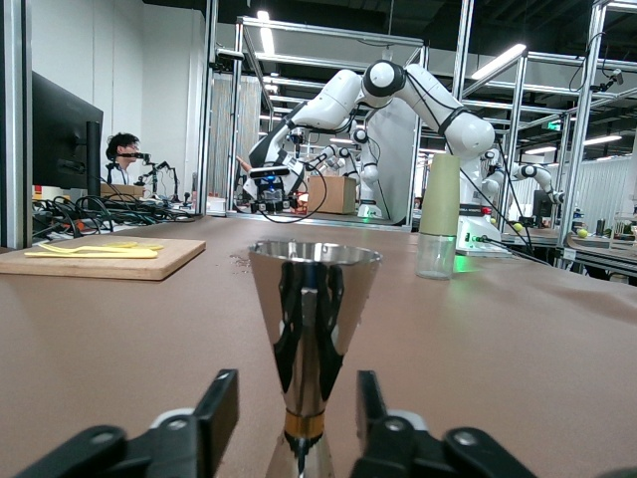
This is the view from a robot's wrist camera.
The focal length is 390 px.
<question>From the camera, how far is the steel jigger at <312, 340>, in inches? A rough figure will do. Leave out the unit.</question>
<answer>5</answer>
<question>Compare the depth of the point at <466, 167> and the point at <583, 423>. Which is farther?</question>
<answer>point at <466, 167></answer>
<question>How far is the point at <74, 181> from me, looking through this camera, in inches? A rough figure will do. Leave out the unit.</question>
<answer>51</answer>
<question>At what distance from the camera does the point at <354, 386> appear, in inches? A rough figure will do. Leave out the unit.</question>
<answer>11</answer>
<question>Tell me how far into the scene the point at <244, 41> sits, measured from the camera. Use inches. A rough figure will do. Leave out the unit.</question>
<answer>97</answer>
<question>How far is it from the steel jigger at <312, 340> over to the point at <541, 383>, in inches? A rough figure will do. Leave out the unit.</question>
<answer>11</answer>
